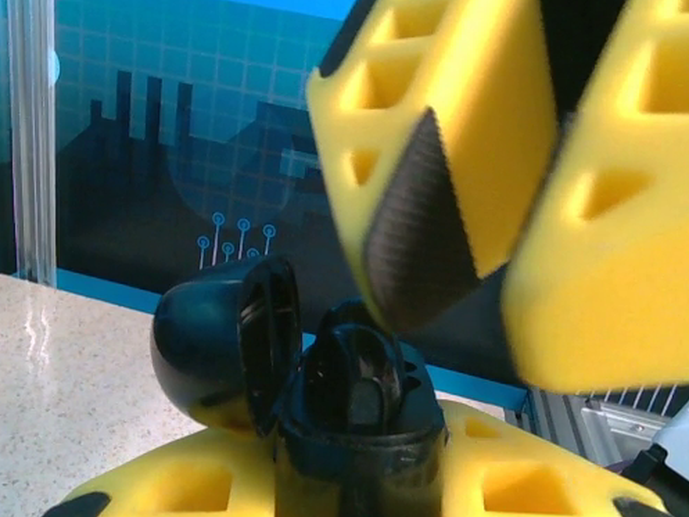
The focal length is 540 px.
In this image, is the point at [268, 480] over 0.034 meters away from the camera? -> yes
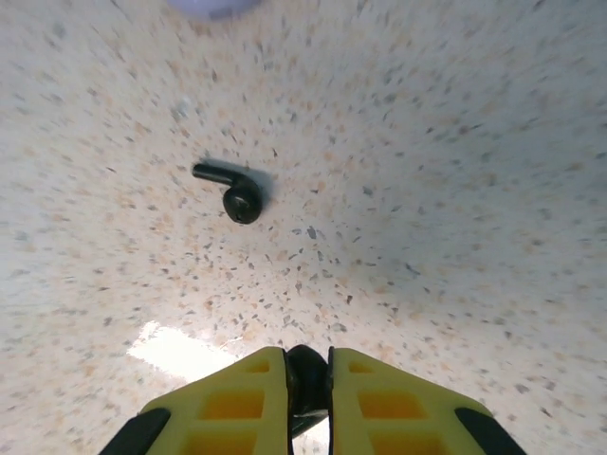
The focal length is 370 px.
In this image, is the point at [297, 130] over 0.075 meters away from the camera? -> yes
